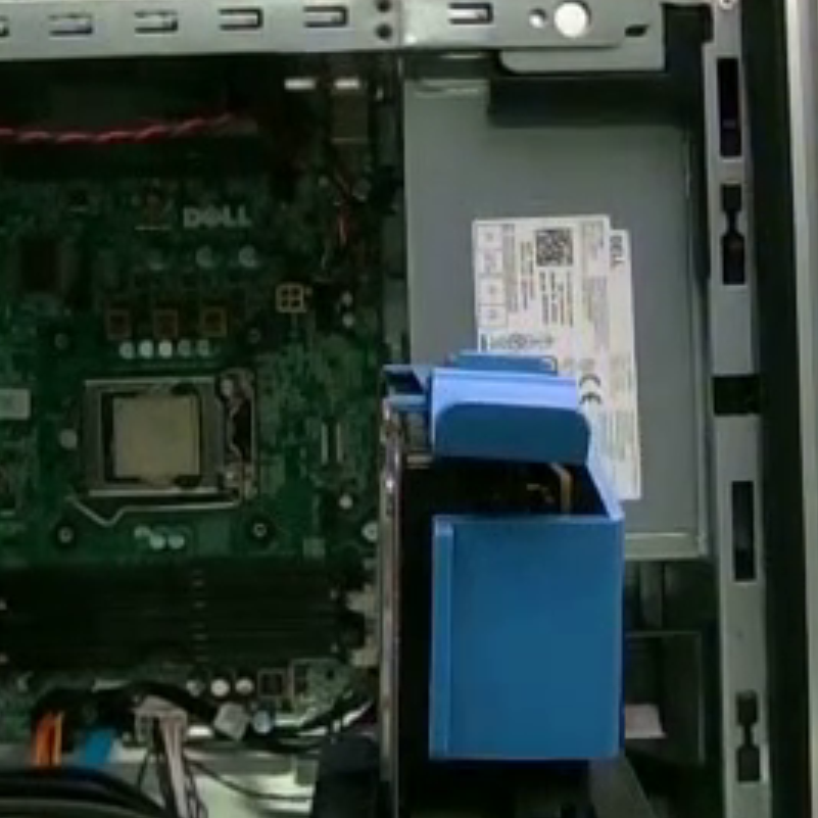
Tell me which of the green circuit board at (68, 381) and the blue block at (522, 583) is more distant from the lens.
It's the green circuit board.
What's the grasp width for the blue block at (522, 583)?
I'd put it at 2.0 centimetres.
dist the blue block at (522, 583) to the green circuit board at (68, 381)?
I get 36.8 centimetres.
